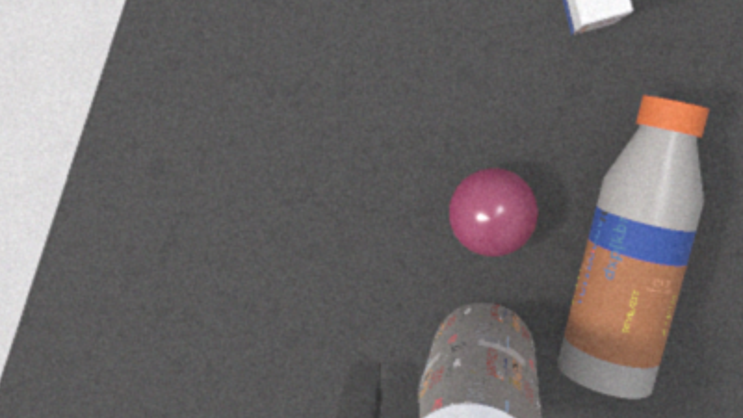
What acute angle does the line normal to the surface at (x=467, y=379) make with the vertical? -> 90 deg
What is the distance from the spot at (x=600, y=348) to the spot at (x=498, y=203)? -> 0.08 m
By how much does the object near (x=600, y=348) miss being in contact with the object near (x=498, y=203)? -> 0.03 m
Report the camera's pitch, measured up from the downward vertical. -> 14 deg
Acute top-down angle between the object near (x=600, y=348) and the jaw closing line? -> 78 deg
